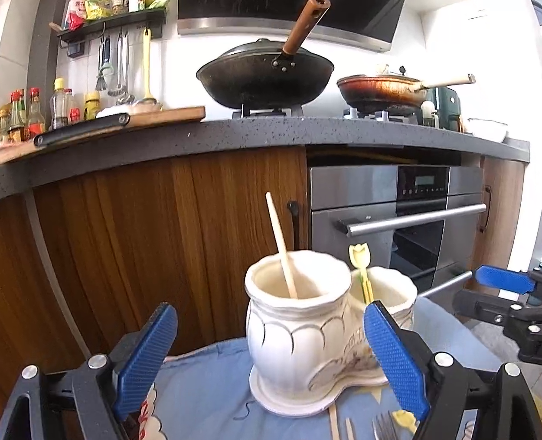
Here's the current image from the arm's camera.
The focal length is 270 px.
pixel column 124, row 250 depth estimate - 38 centimetres
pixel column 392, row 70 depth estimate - 103 centimetres
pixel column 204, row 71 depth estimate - 56 centimetres
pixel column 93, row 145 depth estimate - 30 centimetres
